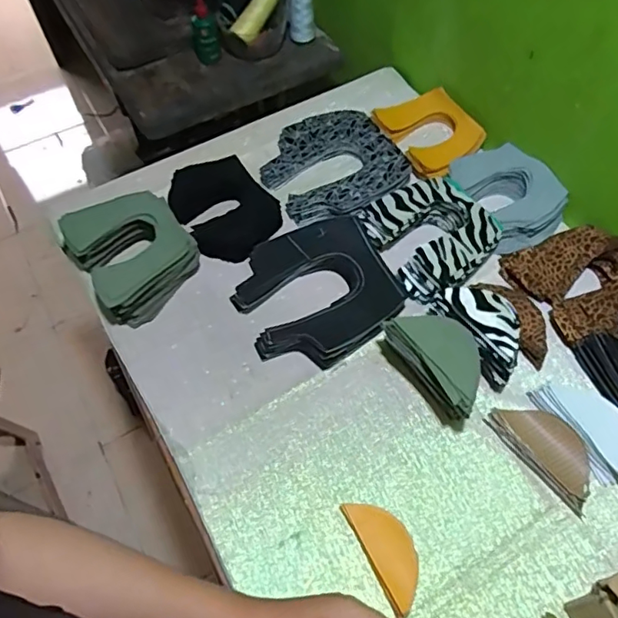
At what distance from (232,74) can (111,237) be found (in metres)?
0.42

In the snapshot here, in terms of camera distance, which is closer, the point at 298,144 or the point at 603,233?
the point at 603,233

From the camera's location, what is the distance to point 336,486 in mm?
573

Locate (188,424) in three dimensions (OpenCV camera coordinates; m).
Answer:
(-0.135, 0.130, 0.612)

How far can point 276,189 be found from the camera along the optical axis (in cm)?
80.3

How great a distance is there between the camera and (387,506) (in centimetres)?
56.3

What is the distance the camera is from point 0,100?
2.29 metres

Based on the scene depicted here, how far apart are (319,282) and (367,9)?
524mm

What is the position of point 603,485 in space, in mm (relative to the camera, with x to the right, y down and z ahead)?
(304, 182, 561)

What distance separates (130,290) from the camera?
642 millimetres

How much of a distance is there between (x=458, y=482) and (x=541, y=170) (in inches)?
16.72

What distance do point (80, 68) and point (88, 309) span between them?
1.45 meters

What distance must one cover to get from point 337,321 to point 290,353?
0.07 meters

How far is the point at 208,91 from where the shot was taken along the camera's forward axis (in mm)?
935

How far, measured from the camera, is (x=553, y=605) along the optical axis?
51.1cm

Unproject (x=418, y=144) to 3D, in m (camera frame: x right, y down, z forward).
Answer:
(0.170, -0.256, 0.846)

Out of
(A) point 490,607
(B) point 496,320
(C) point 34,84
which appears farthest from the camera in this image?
(C) point 34,84

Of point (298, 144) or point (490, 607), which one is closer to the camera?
point (490, 607)

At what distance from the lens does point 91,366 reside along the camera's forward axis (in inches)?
57.14

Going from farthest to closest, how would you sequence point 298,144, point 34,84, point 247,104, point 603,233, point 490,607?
point 34,84, point 247,104, point 298,144, point 603,233, point 490,607

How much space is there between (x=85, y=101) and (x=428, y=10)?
6.498ft

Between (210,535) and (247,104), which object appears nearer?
(210,535)

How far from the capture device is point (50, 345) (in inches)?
58.83
